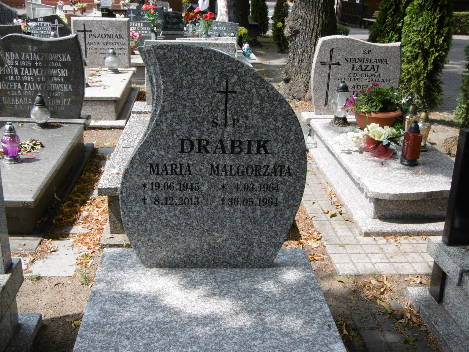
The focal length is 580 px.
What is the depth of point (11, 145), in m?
3.505
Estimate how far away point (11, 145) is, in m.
3.505
